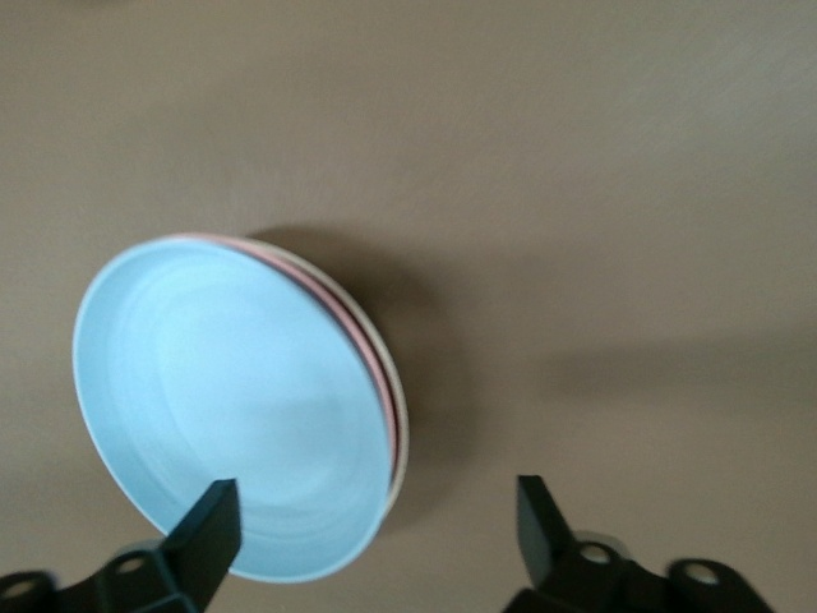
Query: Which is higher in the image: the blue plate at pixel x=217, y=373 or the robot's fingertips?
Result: The blue plate at pixel x=217, y=373.
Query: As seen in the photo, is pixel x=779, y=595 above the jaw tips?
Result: No.
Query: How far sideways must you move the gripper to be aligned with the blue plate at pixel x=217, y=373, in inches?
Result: 4.0 in left.
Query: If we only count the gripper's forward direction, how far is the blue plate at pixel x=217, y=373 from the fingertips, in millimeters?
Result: About 126 mm.
